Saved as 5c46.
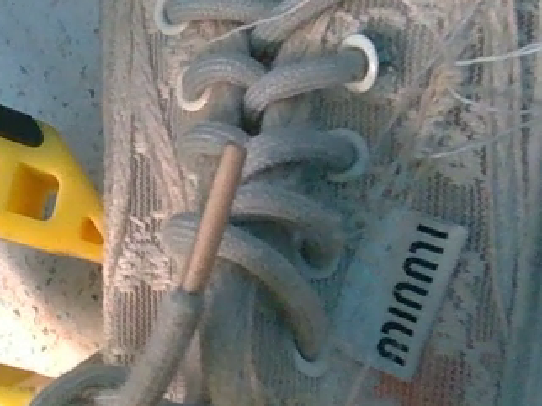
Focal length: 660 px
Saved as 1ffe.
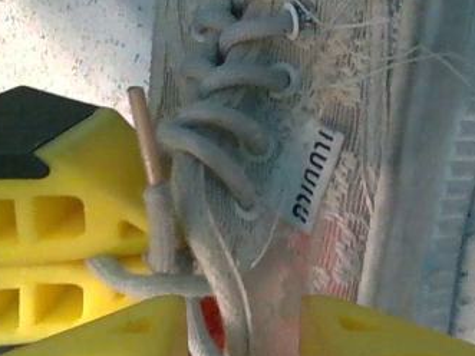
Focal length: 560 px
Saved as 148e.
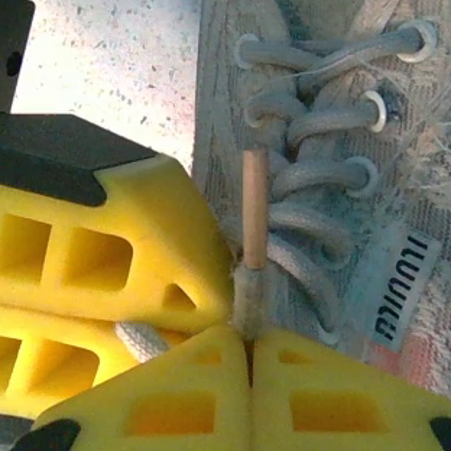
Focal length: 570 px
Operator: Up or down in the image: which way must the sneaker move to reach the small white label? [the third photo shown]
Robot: down
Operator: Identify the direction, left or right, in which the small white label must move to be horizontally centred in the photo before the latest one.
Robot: left
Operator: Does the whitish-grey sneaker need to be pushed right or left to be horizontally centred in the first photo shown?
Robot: left
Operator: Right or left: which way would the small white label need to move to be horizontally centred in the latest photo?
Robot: left
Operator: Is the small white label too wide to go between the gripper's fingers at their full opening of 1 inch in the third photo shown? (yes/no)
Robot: no
